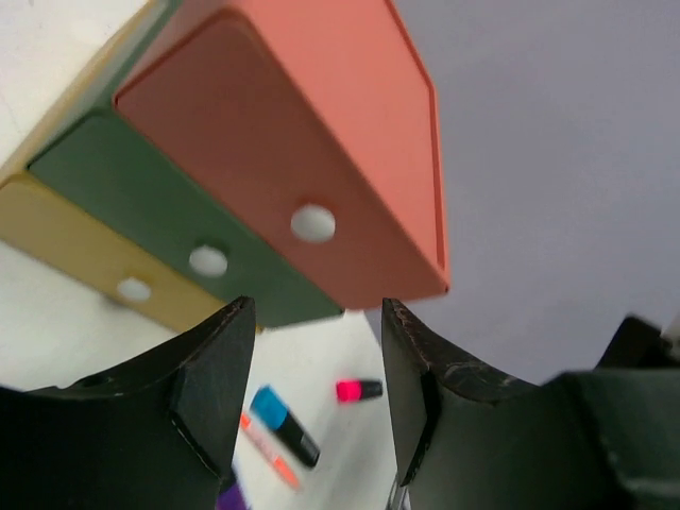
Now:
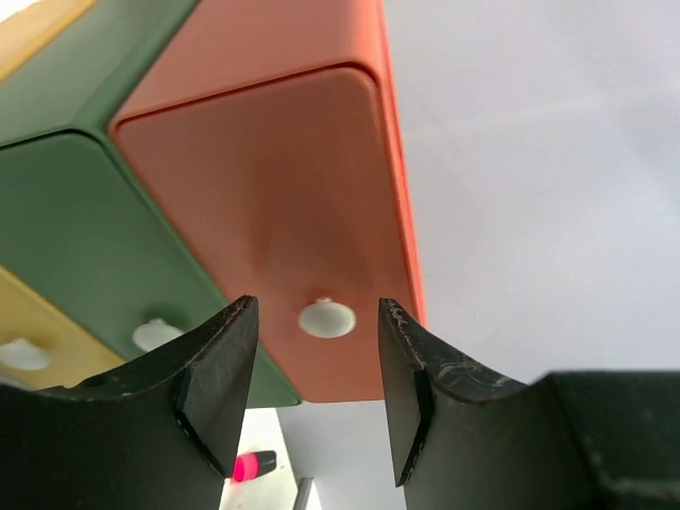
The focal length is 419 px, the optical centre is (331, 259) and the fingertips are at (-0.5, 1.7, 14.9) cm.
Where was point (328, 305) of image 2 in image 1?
[309, 211]
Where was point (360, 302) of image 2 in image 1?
[334, 203]
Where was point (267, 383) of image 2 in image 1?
[304, 294]
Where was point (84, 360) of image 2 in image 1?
[171, 289]
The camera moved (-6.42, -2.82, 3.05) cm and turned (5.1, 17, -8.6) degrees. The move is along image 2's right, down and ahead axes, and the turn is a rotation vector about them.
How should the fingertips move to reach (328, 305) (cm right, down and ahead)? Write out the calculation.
In image 1: (309, 211)
Lens distortion: small
With the camera's turn undone = (309, 211) rotated by (-5.1, -17, 8.6) degrees = (185, 234)
Disparity in x = 185 - 328 = -143 px
Pixels from centre = 185 - 331 = -146 px
Depth = (focal length * move right - pixels from centre * move ahead) / disparity = (419 * (-6.42) - (-146) * 3.05) / (-143) = (-2689.98 - (-445.3)) / (-143) = -2244.68 / (-143) = 15.7 cm
Right of the camera = (x - centre x) * depth / focal length = (328 - 331) * 15.7 / 419 = -0.1 cm
Down from the camera = (y - centre y) * depth / focal length = (305 - 259) * 15.7 / 419 = 1.7 cm
From the fingertips = (right, down, depth) - fingertips = (-0.1, 1.7, 15.7) - (-0.5, 1.7, 14.9) = (0.4, 0.0, 0.8) cm
Is that point where the fingertips would close? yes
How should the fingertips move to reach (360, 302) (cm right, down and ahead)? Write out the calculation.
In image 1: (334, 203)
Lens distortion: small
With the camera's turn undone = (334, 203) rotated by (-5.1, -17, 8.6) degrees = (213, 231)
Disparity in x = 213 - 360 = -147 px
Pixels from centre = 213 - 331 = -118 px
Depth = (focal length * move right - pixels from centre * move ahead) / disparity = (419 * (-6.42) - (-118) * 3.05) / (-147) = (-2689.98 - (-359.9)) / (-147) = -2330.08 / (-147) = 15.9 cm
Right of the camera = (x - centre x) * depth / focal length = (360 - 331) * 15.9 / 419 = 1.1 cm
Down from the camera = (y - centre y) * depth / focal length = (302 - 259) * 15.9 / 419 = 1.6 cm
From the fingertips = (right, down, depth) - fingertips = (1.1, 1.6, 15.9) - (-0.5, 1.7, 14.9) = (1.6, -0.1, 1.0) cm
Is that point where the fingertips would close? maybe
